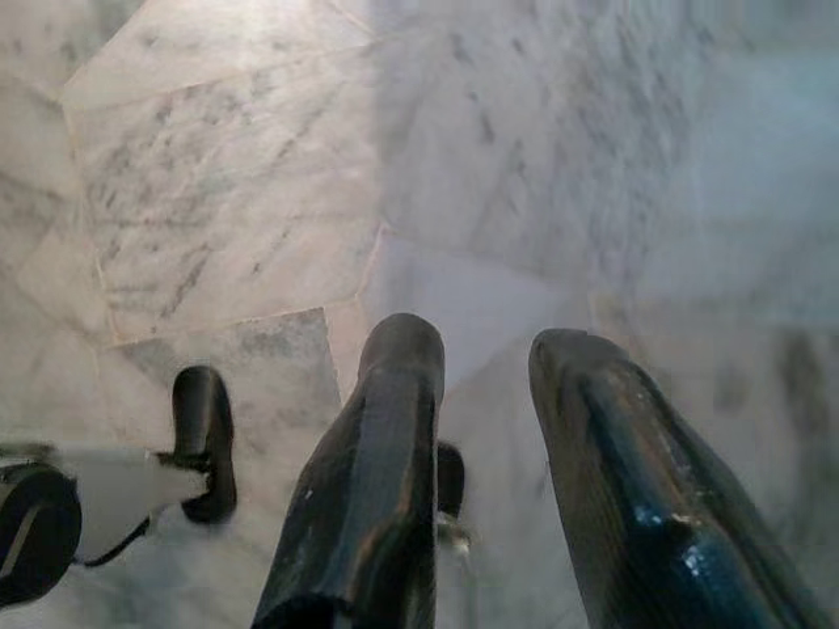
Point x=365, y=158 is 0.0 centimetres above the floor.
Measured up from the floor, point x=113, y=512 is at 22.5 centimetres.
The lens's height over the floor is 65.0 centimetres.
